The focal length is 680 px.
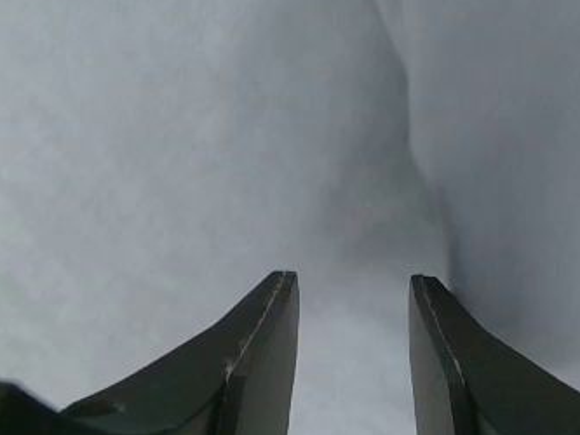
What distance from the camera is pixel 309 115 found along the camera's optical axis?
0.535ft

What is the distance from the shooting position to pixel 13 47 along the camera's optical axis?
0.546ft

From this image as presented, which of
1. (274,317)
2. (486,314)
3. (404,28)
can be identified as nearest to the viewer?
(274,317)

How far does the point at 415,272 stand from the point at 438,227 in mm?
14

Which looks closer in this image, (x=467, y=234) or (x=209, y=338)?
(x=209, y=338)

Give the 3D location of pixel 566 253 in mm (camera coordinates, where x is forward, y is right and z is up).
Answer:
(164, 69, -9)

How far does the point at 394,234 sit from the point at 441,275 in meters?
0.017

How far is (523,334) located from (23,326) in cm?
13.9

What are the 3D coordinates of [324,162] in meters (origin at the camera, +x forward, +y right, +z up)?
(0.167, 0.009, 0.013)

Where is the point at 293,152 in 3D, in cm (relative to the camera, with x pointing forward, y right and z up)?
(16.8, 0.1, 1.6)

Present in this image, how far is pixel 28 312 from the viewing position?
19.9 cm

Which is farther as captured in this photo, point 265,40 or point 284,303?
point 265,40

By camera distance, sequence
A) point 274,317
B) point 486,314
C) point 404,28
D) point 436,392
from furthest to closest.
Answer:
point 486,314 → point 404,28 → point 274,317 → point 436,392

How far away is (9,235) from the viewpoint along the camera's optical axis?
0.621ft

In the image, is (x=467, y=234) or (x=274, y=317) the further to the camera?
(x=467, y=234)

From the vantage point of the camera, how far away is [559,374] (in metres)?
0.177

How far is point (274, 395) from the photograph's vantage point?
111mm

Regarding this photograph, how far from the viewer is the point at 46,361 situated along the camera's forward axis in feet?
0.677

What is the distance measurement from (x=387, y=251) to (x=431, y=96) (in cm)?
4.3

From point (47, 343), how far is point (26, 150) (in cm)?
5.9

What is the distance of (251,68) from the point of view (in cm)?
16.0

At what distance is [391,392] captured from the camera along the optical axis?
195 mm
